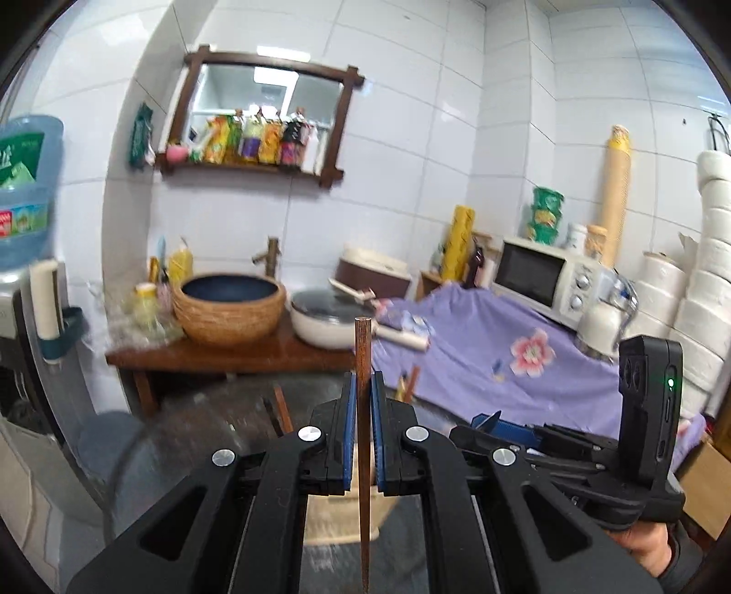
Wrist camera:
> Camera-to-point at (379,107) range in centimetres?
around 102.2 cm
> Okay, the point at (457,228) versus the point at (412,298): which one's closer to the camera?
the point at (457,228)
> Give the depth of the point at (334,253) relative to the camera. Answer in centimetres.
around 120.2 cm
